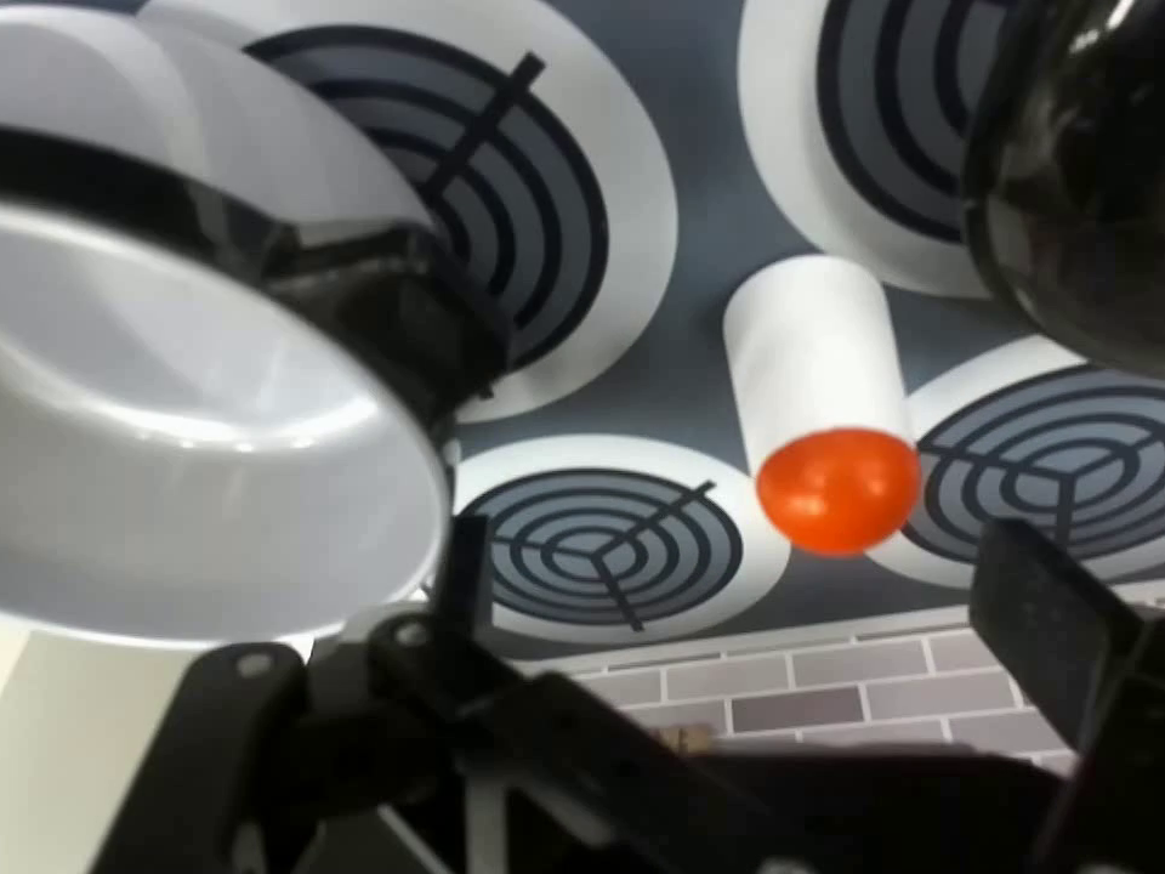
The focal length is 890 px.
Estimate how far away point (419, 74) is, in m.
0.157
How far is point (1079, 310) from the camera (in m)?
0.140
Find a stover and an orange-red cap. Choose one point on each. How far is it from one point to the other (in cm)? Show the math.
Stover: pixel (705, 231), depth ≈ 18.1 cm
Orange-red cap: pixel (837, 486), depth ≈ 15.9 cm
Difference across the image ≈ 5.5 cm
Depth difference = 18.1 - 15.9 = 2.2 cm
Straight-line distance = sqrt(difference across the image^2 + depth difference^2) = sqrt(5.5^2 + 2.2^2) = 5.9 cm
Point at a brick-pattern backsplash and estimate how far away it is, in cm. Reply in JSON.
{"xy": [827, 691], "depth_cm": 29.7}
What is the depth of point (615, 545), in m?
0.272
